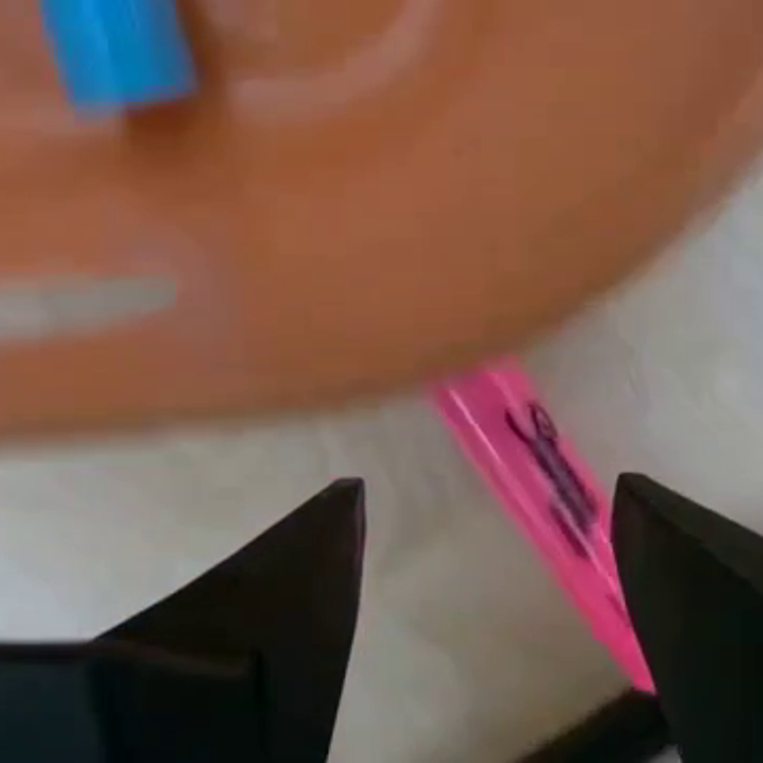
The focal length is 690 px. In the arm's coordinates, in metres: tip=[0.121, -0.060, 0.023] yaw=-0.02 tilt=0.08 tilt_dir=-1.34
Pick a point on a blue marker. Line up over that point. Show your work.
Blue marker: at (123, 56)
Going straight down, the gripper lands at: (463, 397)
Offset right in the image ≈ -0.054 m
Offset up in the image ≈ 0.065 m
Image right, in the arm's axes = (cos(yaw), sin(yaw)) = (cos(-0.02), sin(-0.02)) = (1.000, -0.020)
Image up, in the arm's axes = (-sin(yaw), cos(yaw)) = (0.020, 1.000)
Move = offset right × image right + offset up × image up = -0.054 × (1.000, -0.020) + 0.065 × (0.020, 1.000) = (-0.053, 0.066) m
New position = tip + move = (0.121, -0.060) + (-0.053, 0.066) = (0.068, 0.006) m
Length of the move = √((-0.053)² + 0.066²) = 0.085 m
Lined up already (within 0.02 m)? 0.085 ≥ 0.02, so no
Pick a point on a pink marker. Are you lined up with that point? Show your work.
Pink marker: at (543, 484)
Going straight down, the gripper lands at: (463, 397)
Offset right in the image ≈ 0.018 m
Offset up in the image ≈ -0.020 m
Image right, in the arm's axes = (cos(yaw), sin(yaw)) = (cos(-0.02), sin(-0.02)) = (1.000, -0.020)
Image up, in the arm's axes = (-sin(yaw), cos(yaw)) = (0.020, 1.000)
Move = offset right × image right + offset up × image up = 0.018 × (1.000, -0.020) + (-0.020) × (0.020, 1.000) = (0.018, -0.020) m
New position = tip + move = (0.121, -0.060) + (0.018, -0.020) = (0.139, -0.080) m
Length of the move = √(0.018² + (-0.020)²) = 0.027 m
Lined up (within 0.02 m)? 0.027 ≥ 0.02, so no
